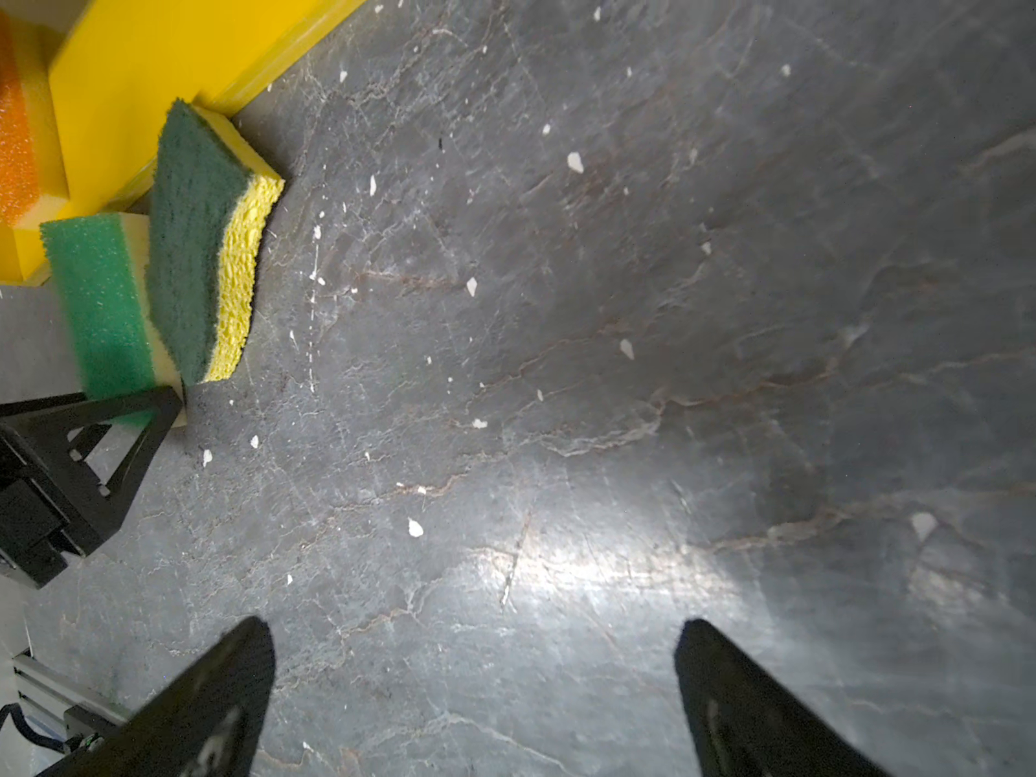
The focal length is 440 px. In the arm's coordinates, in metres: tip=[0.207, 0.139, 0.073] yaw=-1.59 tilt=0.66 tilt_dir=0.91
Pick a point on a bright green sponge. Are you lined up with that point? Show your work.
Bright green sponge: pixel (98, 303)
Going straight down, the gripper lands at: (571, 528)
Gap right in the picture ≈ -0.268 m
Gap up in the picture ≈ 0.083 m
Picture right, in the arm's axes = (cos(yaw), sin(yaw)) = (cos(-1.59), sin(-1.59)) = (-0.019, -1.000)
Picture up, in the arm's axes = (-sin(yaw), cos(yaw)) = (1.000, -0.019)
Move = gap right · picture right + gap up · picture up = -0.268 · (-0.019, -1.000) + 0.083 · (1.000, -0.019) = (0.088, 0.266) m
New position = tip + move = (0.207, 0.139) + (0.088, 0.266) = (0.295, 0.405) m
Length of the move = √(0.088² + 0.266²) = 0.280 m
Lined up (within 0.02 m)? 0.280 ≥ 0.02, so no
